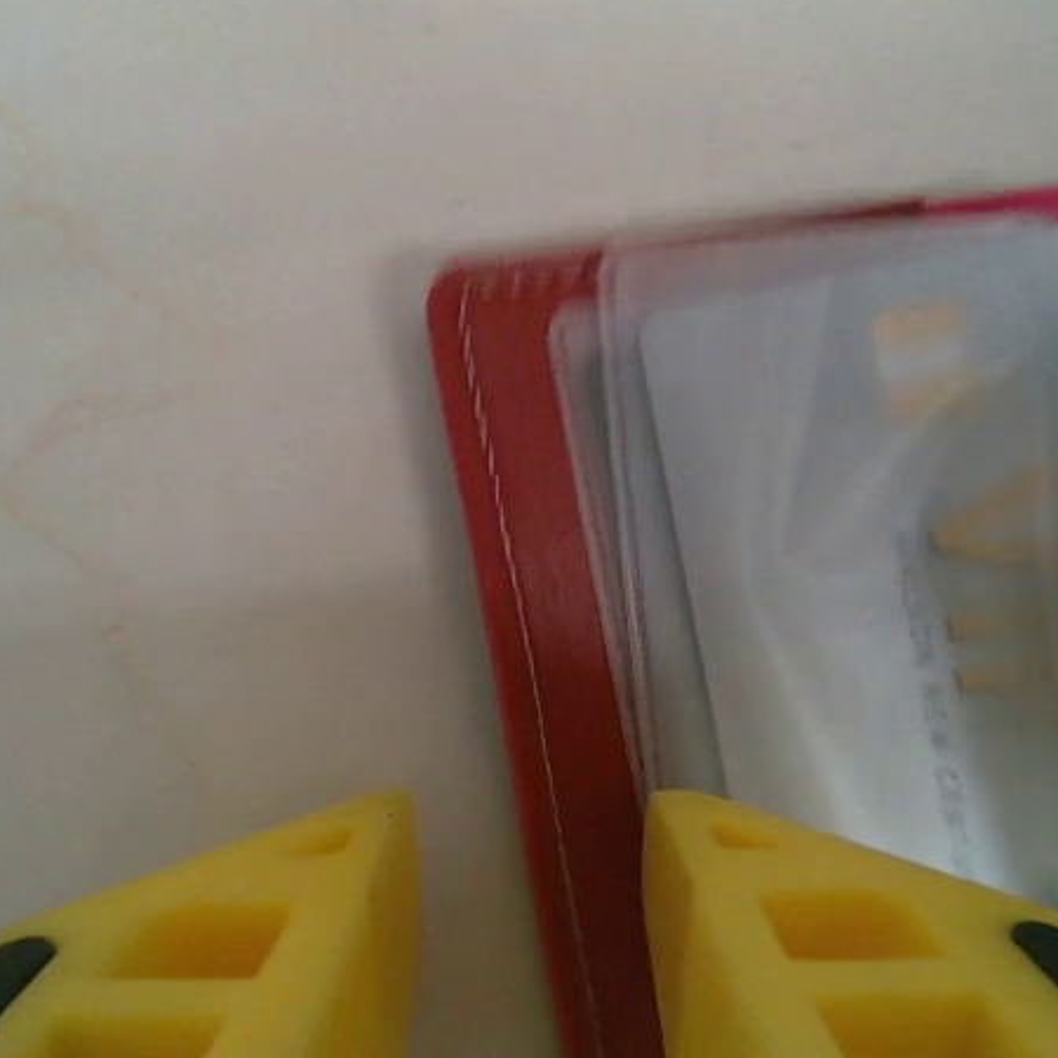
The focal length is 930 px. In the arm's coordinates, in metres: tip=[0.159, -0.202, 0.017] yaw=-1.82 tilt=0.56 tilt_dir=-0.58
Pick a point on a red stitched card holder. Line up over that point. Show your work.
Red stitched card holder: pixel (539, 511)
Where the gripper would land: (525, 827)
Offset right in the image ≈ 0.002 m
Offset up in the image ≈ 0.033 m
Image right, in the arm's axes = (cos(yaw), sin(yaw)) = (cos(-1.82), sin(-1.82)) = (-0.247, -0.969)
Image up, in the arm's axes = (-sin(yaw), cos(yaw)) = (0.969, -0.247)
Move = offset right × image right + offset up × image up = 0.002 × (-0.247, -0.969) + 0.033 × (0.969, -0.247) = (0.031, -0.010) m
New position = tip + move = (0.159, -0.202) + (0.031, -0.010) = (0.190, -0.212) m
Distance to move = √(0.031² + (-0.010)²) = 0.033 m
Already lined up (within 0.02 m)? 0.033 ≥ 0.02, so no
